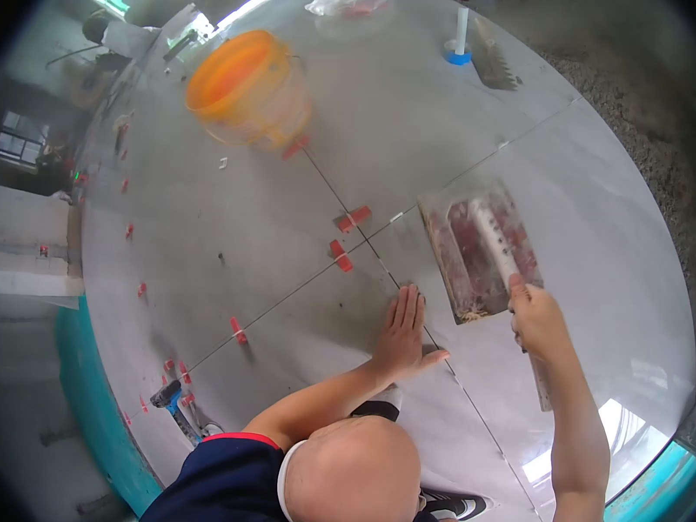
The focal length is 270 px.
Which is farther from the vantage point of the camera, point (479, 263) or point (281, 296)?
point (281, 296)

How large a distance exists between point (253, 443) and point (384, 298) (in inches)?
15.07

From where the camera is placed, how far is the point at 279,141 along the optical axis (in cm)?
58.8

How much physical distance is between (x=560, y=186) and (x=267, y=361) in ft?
2.572

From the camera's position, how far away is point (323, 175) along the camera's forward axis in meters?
0.587

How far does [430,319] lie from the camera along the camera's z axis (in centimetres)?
49.2

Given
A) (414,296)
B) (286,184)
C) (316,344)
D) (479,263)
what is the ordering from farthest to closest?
(286,184) > (316,344) > (414,296) > (479,263)

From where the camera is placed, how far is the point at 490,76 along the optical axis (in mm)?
483

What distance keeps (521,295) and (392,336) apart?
10.23 inches

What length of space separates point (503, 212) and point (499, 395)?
1.205ft

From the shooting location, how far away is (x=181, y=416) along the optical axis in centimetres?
54.3

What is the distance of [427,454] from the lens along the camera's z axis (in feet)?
1.540

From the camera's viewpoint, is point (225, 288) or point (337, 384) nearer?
point (337, 384)

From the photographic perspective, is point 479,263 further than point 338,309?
No

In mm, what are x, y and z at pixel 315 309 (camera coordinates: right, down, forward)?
(-69, 102, 562)

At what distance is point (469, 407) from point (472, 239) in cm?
35.3

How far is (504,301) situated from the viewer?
363 mm

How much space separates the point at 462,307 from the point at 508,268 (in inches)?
3.64

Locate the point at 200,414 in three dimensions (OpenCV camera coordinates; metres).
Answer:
(-0.458, 0.460, 0.626)

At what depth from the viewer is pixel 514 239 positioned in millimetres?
354

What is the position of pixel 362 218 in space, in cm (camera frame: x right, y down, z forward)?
(2.9, -8.8, 55.4)

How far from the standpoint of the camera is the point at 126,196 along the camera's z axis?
2.785ft

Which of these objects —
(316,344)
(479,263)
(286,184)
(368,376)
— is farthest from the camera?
(286,184)
